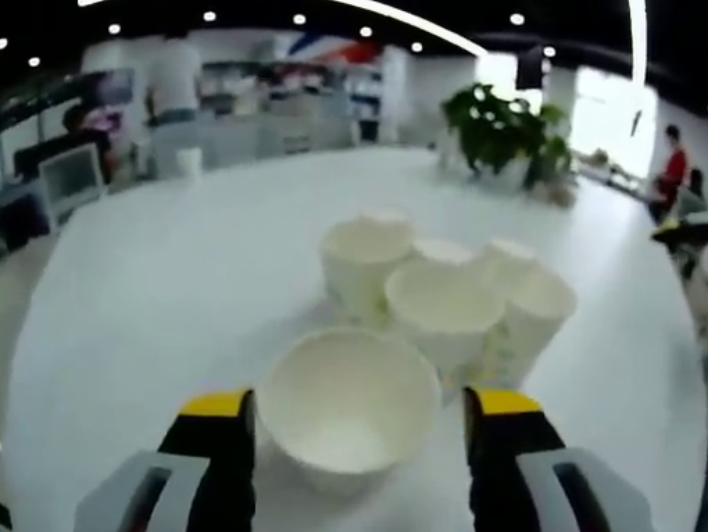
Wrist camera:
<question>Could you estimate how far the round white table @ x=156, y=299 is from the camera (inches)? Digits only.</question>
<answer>10.9</answer>
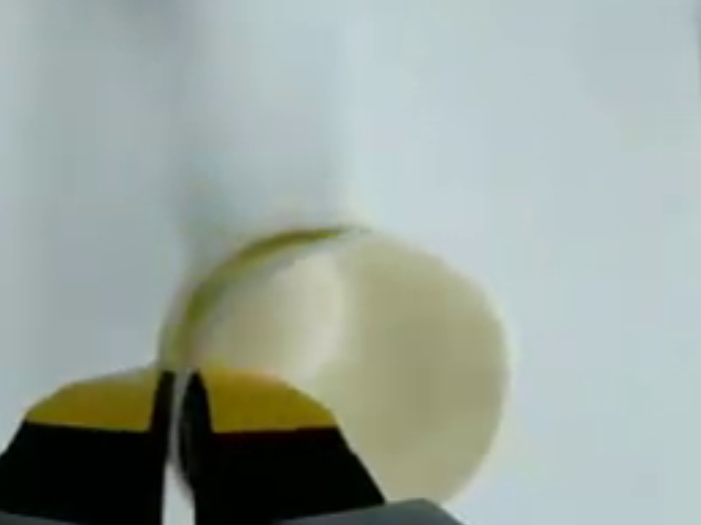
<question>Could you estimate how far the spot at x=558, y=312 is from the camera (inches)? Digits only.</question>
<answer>10.3</answer>
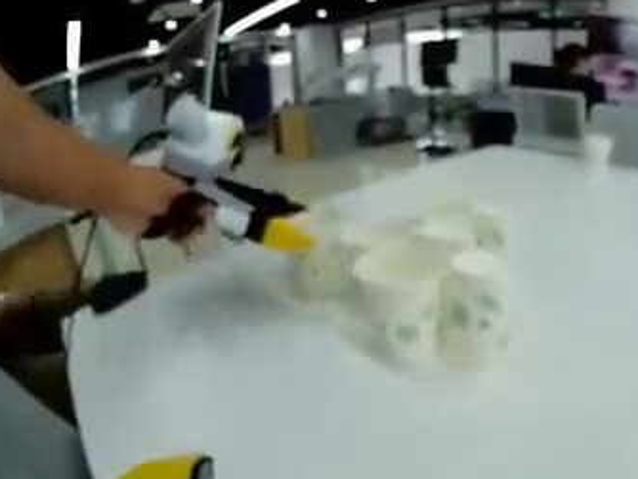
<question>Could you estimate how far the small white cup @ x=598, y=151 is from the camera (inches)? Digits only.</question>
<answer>29.9</answer>
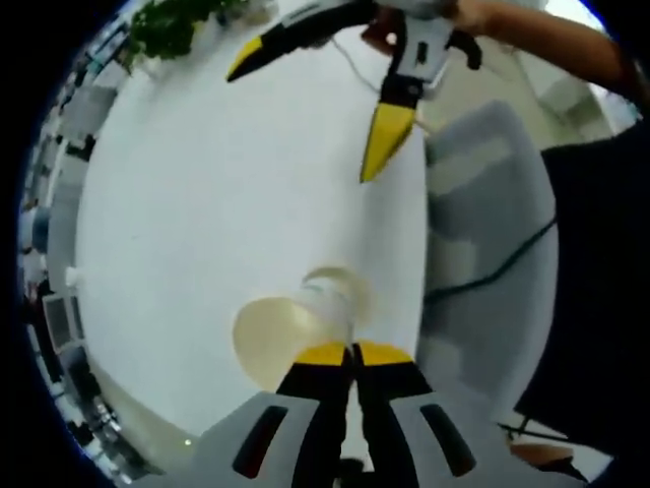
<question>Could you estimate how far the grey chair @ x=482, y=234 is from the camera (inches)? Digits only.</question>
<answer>10.0</answer>
